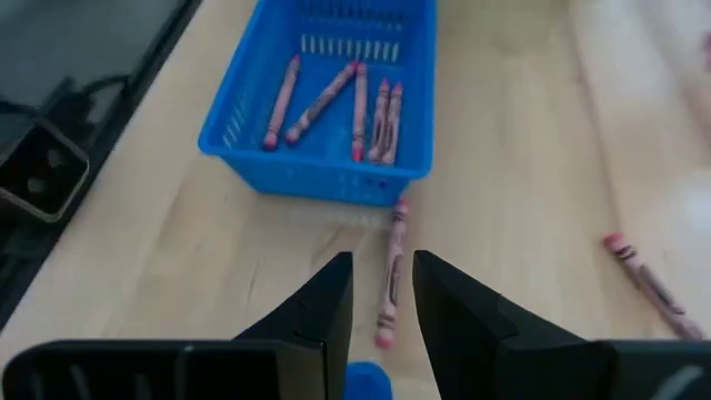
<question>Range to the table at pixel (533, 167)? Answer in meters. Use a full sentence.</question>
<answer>The camera is separated from the table at pixel (533, 167) by 0.241 m.</answer>
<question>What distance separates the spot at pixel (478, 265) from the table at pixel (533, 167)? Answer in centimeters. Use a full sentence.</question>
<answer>The straight-line distance between the spot at pixel (478, 265) and the table at pixel (533, 167) is 8.5 cm.</answer>
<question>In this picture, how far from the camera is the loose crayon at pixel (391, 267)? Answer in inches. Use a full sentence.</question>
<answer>From the lens, the loose crayon at pixel (391, 267) is about 8.0 in away.</answer>
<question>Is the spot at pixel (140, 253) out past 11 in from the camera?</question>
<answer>nope</answer>
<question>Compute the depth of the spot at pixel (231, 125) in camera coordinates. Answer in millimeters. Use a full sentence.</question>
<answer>Looking through the camera, the spot at pixel (231, 125) is about 198 mm away.</answer>
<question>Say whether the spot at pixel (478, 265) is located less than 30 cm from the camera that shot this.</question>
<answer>yep</answer>
